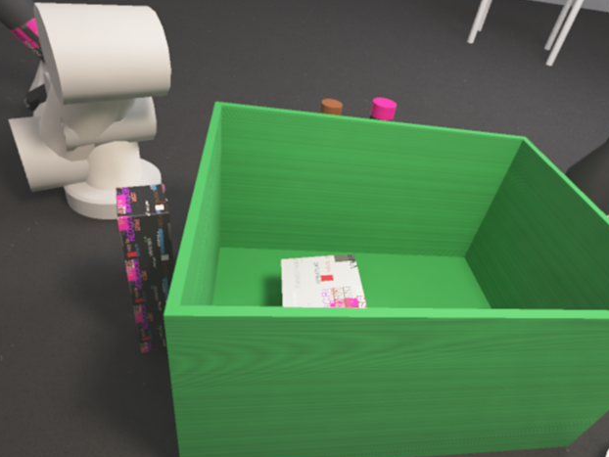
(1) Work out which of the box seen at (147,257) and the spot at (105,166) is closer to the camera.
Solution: The box seen at (147,257) is nearer.
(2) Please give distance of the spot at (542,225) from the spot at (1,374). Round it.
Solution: Roughly 24 in.
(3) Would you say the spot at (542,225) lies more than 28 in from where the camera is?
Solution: nope
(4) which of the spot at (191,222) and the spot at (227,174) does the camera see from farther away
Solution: Farther: the spot at (227,174)
